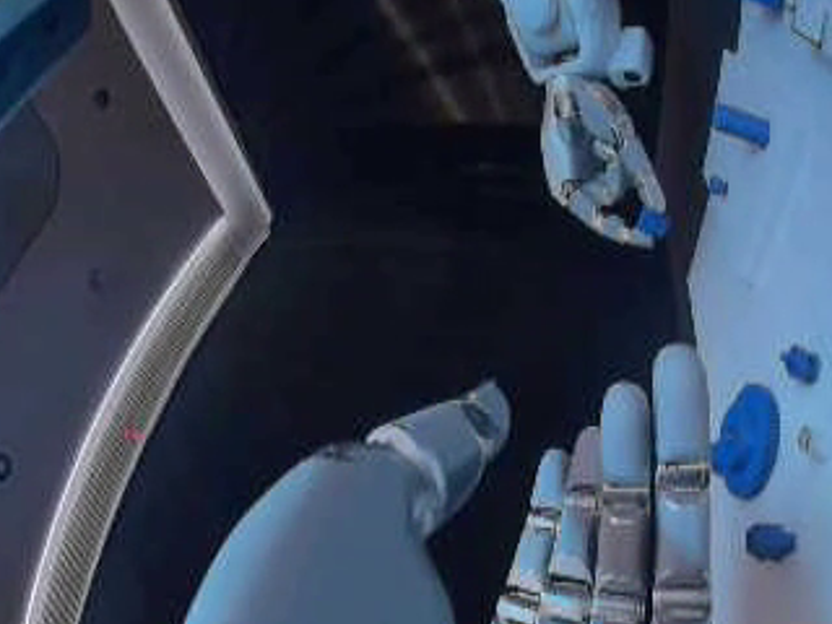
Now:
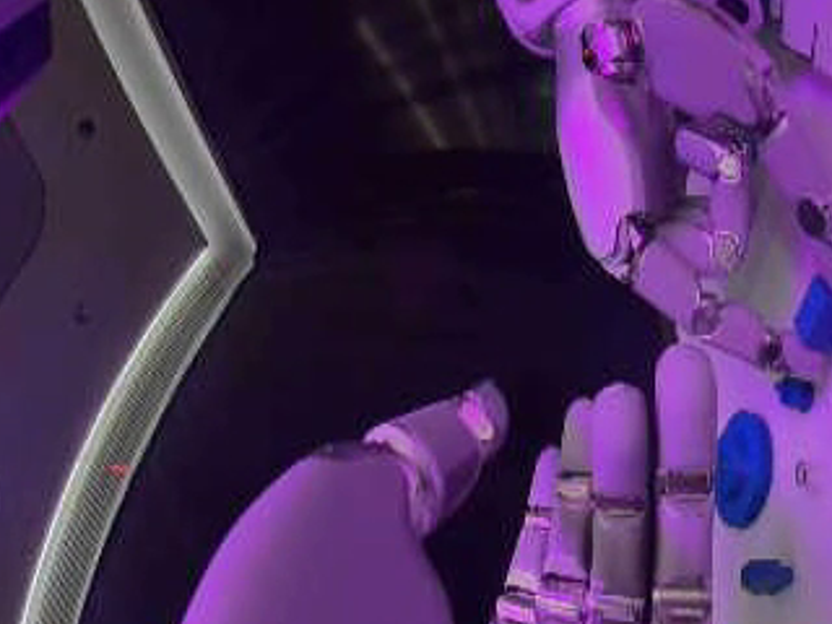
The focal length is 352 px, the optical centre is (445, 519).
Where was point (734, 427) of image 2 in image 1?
[741, 402]
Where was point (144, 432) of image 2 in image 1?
[159, 399]
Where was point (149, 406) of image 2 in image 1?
[164, 373]
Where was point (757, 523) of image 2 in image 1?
[763, 494]
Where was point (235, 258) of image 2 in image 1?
[251, 227]
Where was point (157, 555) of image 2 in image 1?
[170, 518]
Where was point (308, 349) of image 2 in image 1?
[323, 318]
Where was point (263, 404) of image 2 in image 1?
[278, 371]
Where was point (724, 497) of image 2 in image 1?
[729, 470]
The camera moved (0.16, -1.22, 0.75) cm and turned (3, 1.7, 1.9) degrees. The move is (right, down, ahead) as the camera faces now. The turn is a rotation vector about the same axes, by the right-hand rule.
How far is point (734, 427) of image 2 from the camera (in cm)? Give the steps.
Match in image 1: (741, 402)
Lens distortion: too large to triangulate
Estimated depth ≈ 18.0 cm
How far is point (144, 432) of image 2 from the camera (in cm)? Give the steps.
Match in image 1: (159, 399)
Lens distortion: too large to triangulate
Estimated depth ≈ 84.4 cm
